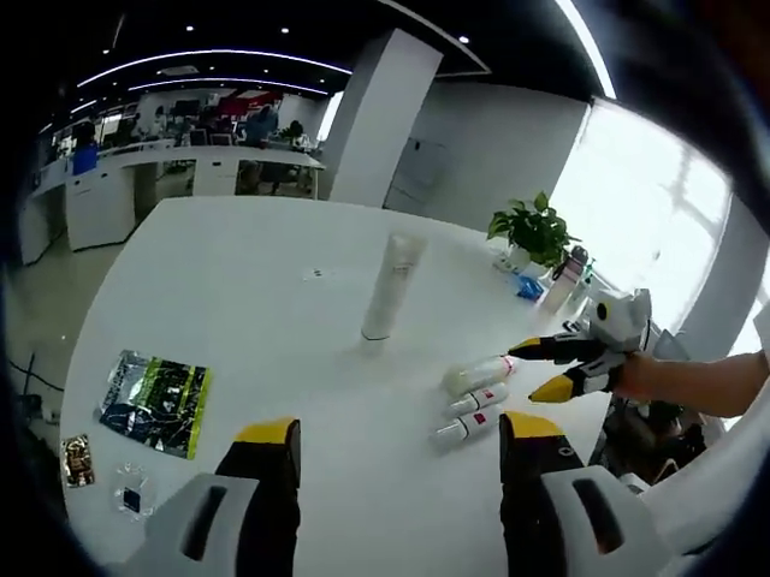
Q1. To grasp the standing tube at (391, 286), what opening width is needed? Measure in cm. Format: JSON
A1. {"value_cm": 3.8}

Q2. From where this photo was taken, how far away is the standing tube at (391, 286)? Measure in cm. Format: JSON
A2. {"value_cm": 30.5}

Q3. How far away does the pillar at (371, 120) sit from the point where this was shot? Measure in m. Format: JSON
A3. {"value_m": 2.121}

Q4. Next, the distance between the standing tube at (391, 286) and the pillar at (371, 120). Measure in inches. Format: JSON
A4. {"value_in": 103.4}

